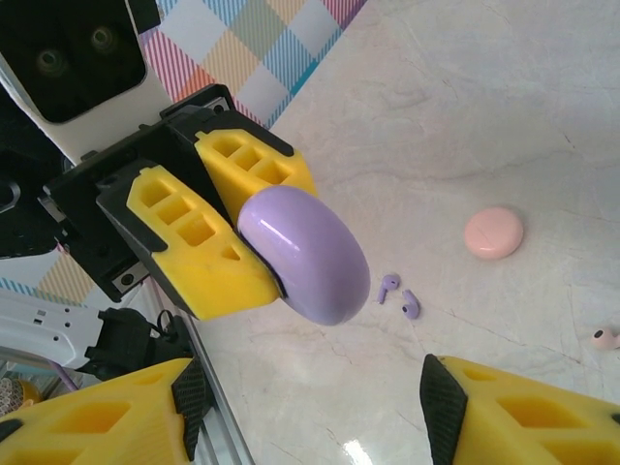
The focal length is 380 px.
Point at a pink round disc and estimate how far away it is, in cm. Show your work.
Pixel: (494, 232)
Opposite edges: (493, 207), (493, 259)
Size in the image = 259 − 207 = 52 px
Actual size ≈ 4.8 cm
Distance = focal length × actual size ÷ size in the image = 380 × 4.8 ÷ 52 = 35.1 cm
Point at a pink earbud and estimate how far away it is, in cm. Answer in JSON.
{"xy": [604, 339], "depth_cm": 25.2}
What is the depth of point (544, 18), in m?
0.432
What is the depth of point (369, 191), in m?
0.486
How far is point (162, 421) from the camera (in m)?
0.070
